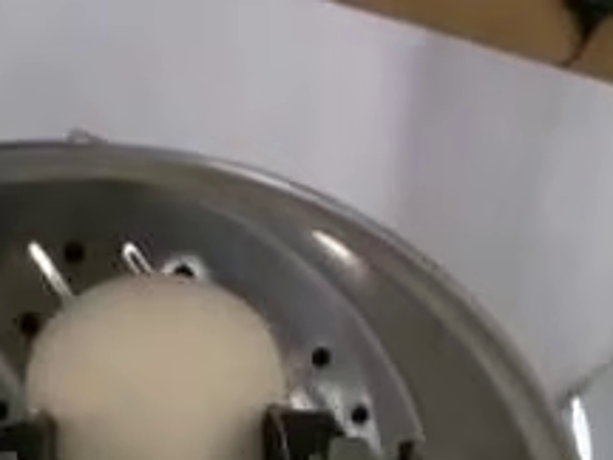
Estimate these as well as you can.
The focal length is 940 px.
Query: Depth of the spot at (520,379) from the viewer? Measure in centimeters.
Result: 24.8 cm
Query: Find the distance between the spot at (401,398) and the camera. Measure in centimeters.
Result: 31.3 cm
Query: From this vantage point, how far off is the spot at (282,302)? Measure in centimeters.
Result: 29.6 cm
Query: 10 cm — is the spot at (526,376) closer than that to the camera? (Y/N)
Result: N
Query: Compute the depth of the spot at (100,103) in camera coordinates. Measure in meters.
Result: 0.415 m
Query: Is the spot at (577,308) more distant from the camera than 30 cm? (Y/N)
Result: Y
